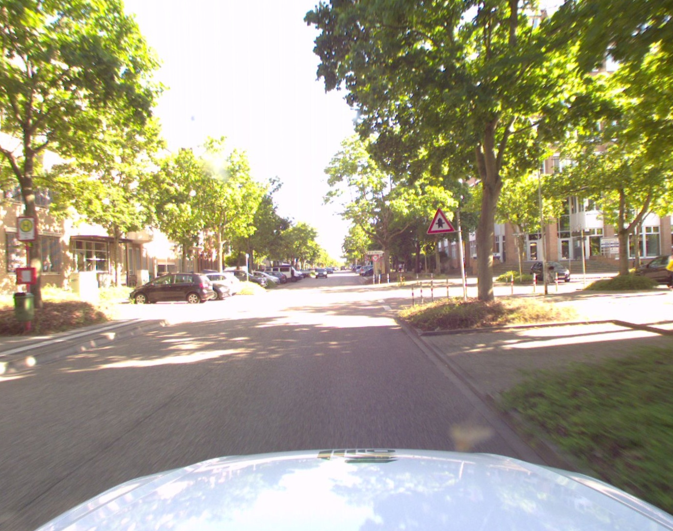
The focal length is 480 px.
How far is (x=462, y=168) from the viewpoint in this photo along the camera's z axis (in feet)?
52.7

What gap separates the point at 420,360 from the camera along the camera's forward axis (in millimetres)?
7744

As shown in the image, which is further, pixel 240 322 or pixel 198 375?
pixel 240 322

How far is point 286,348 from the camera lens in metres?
9.24

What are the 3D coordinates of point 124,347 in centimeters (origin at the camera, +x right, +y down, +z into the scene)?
(-472, 182, 1080)

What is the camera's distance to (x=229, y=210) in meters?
35.6

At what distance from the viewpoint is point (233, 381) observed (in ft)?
21.6

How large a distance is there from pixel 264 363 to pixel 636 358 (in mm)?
5280

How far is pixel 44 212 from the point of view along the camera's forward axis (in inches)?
1181

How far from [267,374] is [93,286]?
21775mm

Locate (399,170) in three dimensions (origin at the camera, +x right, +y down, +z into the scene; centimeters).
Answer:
(204, -299, 1525)

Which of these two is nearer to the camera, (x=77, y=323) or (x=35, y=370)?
(x=35, y=370)

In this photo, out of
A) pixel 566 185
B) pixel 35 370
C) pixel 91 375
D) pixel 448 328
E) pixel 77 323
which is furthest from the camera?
pixel 566 185

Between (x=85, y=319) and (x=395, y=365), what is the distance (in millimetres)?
10769

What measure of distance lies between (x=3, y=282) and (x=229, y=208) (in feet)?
44.9

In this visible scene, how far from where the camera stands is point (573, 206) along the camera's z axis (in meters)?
47.7

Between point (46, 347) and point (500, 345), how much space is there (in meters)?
9.31

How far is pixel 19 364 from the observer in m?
8.85

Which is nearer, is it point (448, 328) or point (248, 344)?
point (248, 344)

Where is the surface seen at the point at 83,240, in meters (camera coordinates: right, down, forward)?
(-17.99, -1.73, 34.53)

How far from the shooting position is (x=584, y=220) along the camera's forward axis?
45.2 m

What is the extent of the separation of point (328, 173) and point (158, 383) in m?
34.5

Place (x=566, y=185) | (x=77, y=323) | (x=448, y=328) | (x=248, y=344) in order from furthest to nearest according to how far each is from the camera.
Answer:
(x=566, y=185) → (x=77, y=323) → (x=448, y=328) → (x=248, y=344)
